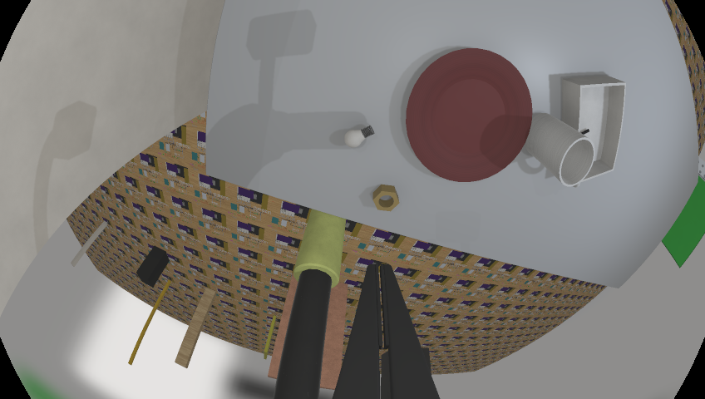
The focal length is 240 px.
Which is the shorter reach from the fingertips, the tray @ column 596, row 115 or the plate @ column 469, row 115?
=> The plate.
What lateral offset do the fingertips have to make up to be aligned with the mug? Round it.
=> 0.22 meters to the right.
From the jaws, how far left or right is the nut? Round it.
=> 0.03 meters to the right.
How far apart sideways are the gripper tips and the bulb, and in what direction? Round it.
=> 0.01 meters to the left.
